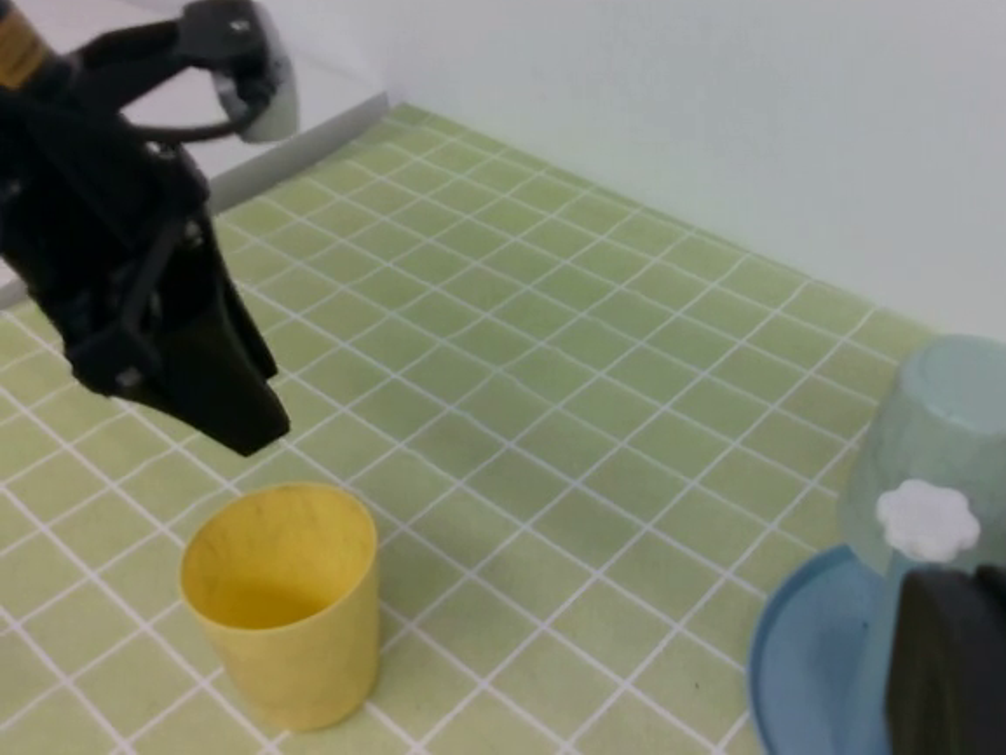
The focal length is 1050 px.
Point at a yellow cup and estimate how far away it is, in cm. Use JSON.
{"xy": [281, 572], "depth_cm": 47.0}
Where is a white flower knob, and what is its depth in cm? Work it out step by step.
Position in the image: (928, 520)
Edge pixels: (906, 482), (948, 561)
Size in pixels = sqrt((948 - 906)^2 + (561 - 482)^2) = 89 px
Physical size ≈ 3.1 cm
Distance = focal length * physical size / size in pixels = 1050 * 3.1 / 89 = 36.6 cm
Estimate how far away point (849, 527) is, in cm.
44.7
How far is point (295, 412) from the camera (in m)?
0.637
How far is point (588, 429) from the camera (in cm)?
61.3
